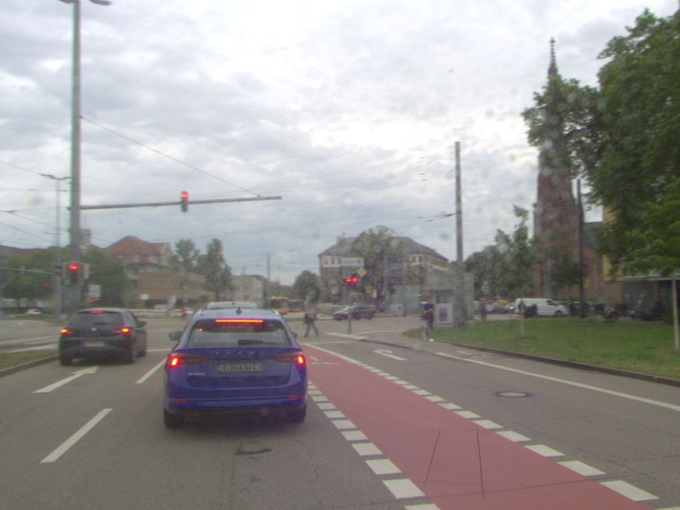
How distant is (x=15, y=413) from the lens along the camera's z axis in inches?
334

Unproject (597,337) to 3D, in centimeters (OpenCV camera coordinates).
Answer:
(1183, 363, 2571)

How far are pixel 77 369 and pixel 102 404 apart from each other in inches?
229

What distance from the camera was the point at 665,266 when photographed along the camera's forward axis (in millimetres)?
15261

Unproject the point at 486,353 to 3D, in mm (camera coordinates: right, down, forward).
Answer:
(4727, 3043, 18320)

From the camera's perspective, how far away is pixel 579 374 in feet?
41.1

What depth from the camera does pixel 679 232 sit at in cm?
1559

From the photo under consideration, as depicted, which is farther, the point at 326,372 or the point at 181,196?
the point at 181,196

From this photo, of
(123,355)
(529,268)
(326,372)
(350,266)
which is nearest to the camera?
(326,372)

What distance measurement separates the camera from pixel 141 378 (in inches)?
491

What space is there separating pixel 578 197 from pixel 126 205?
33.9 meters

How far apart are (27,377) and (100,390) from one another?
3092 millimetres

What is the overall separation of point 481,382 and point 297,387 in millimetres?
5583

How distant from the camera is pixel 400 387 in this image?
10.7 m

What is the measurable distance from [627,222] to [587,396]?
3149 centimetres

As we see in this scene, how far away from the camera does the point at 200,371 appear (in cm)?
665

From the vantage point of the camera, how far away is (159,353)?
62.3 feet

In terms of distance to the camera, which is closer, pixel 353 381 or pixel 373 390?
pixel 373 390

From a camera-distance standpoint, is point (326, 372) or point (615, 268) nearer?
point (326, 372)

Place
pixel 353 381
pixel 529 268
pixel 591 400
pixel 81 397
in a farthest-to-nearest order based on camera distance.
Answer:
pixel 529 268 → pixel 353 381 → pixel 81 397 → pixel 591 400

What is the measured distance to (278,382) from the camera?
6.82m

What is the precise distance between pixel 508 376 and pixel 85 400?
8089 mm

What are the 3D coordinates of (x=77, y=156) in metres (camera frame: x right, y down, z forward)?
(-10.33, -3.72, 24.64)
